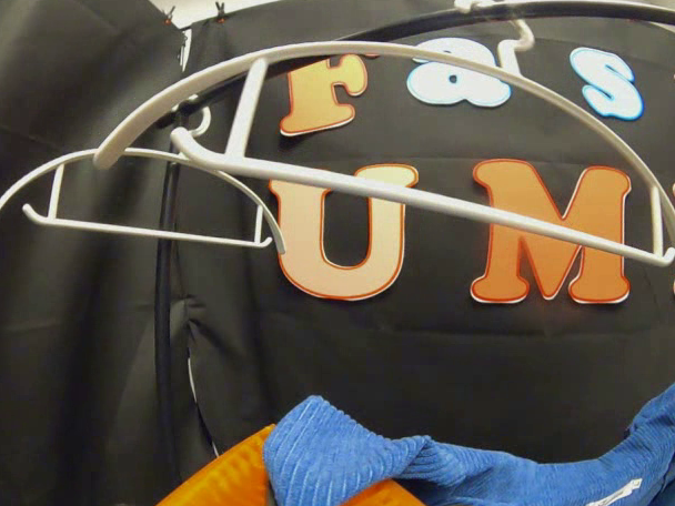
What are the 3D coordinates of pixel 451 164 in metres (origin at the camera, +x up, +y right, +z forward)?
(0.192, 0.224, 0.646)

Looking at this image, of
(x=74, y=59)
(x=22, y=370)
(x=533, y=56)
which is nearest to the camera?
(x=22, y=370)

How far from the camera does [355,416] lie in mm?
718

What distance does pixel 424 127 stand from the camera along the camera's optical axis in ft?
2.185

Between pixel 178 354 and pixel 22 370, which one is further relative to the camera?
pixel 178 354

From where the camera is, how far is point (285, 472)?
0.300 feet

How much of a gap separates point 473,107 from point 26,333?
0.949 m

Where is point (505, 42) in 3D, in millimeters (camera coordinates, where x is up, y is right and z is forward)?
(152, 114, 172)

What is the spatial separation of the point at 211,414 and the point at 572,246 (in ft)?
3.180

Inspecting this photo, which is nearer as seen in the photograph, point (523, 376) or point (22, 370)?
point (22, 370)

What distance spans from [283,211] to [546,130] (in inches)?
23.49

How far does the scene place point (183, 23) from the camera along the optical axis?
2.774ft

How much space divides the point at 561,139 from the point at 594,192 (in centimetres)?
13.5

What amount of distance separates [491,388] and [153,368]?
753 millimetres

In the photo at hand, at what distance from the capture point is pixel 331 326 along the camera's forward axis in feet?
2.454

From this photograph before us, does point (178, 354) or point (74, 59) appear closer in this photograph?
point (74, 59)

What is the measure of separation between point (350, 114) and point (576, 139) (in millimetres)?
484

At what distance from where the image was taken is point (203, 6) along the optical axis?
0.821m

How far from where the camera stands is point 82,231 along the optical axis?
1.773 ft

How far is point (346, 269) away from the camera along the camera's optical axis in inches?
29.03

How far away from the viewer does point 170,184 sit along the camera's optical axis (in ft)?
1.215

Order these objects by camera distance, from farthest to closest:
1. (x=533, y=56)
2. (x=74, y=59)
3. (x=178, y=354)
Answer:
(x=178, y=354) → (x=533, y=56) → (x=74, y=59)

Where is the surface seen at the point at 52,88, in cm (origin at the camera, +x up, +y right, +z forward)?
(34.6, -49.9, 41.6)
